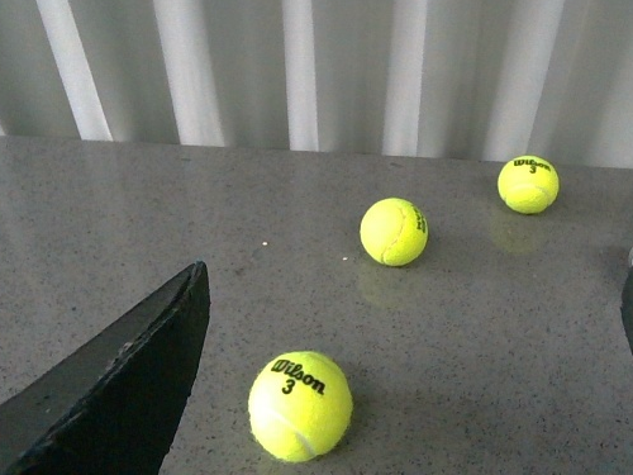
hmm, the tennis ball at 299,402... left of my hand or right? For the tennis ball at 299,402, it's left.
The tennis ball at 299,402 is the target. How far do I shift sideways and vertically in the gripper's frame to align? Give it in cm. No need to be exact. Go 5 cm left and 21 cm down.
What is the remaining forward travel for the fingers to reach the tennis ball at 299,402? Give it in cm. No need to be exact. 12 cm.
